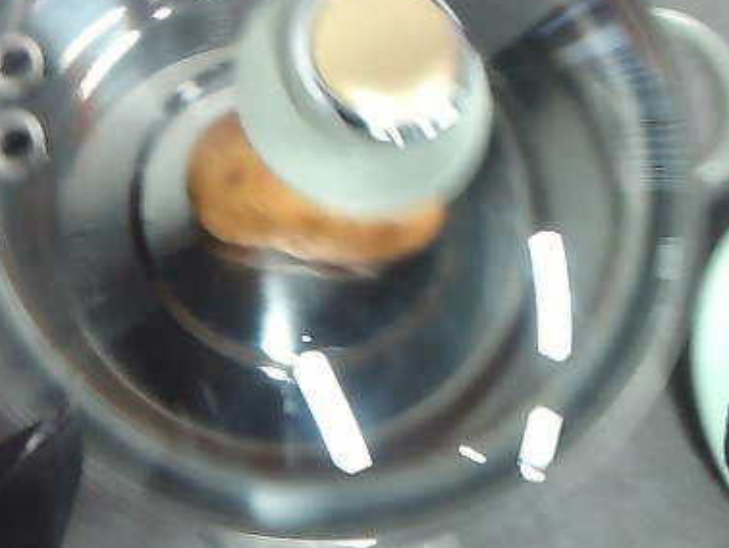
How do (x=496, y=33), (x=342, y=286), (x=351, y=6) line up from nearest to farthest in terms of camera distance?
(x=351, y=6) → (x=496, y=33) → (x=342, y=286)

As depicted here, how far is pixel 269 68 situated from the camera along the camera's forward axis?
0.768 feet

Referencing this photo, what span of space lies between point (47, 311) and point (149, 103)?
0.373 feet

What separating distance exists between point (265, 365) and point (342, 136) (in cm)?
15.6

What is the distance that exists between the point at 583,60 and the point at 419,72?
0.402 feet

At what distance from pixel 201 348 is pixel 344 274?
0.213 feet

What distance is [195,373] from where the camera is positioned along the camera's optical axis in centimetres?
34.7

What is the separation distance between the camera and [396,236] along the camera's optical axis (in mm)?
319

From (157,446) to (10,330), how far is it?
0.167ft

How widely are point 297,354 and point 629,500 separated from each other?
173 mm

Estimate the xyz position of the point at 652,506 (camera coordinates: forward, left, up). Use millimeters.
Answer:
(410, -134, -108)

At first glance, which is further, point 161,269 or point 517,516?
point 517,516

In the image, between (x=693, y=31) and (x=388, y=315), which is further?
(x=388, y=315)

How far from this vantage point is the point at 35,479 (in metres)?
0.098

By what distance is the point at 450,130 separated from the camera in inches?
9.35

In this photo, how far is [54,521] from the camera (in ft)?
0.343

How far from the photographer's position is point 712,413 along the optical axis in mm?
417

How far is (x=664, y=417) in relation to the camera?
0.420 meters

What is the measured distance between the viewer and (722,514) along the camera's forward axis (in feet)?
1.362

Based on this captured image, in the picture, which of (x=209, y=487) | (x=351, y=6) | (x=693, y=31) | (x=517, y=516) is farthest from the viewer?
(x=517, y=516)

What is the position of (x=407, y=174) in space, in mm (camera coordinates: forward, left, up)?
(236, -12, 27)

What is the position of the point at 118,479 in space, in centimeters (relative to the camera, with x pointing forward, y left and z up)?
(23.7, 6.4, -5.3)

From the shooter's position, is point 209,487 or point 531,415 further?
point 531,415
